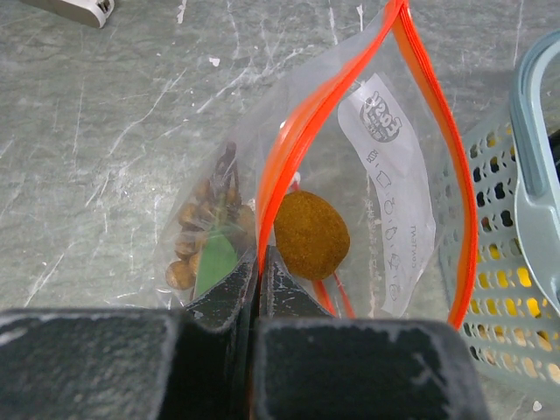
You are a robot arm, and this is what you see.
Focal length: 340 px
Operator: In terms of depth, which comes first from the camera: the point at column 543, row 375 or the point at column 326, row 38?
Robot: the point at column 543, row 375
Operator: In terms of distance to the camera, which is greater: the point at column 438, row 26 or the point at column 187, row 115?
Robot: the point at column 438, row 26
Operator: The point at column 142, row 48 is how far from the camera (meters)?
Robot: 0.385 m
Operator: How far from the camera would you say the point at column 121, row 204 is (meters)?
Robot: 0.338 m
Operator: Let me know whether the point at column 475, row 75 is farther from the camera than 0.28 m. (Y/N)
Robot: Y
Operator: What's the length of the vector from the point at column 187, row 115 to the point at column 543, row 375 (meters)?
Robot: 0.391 m
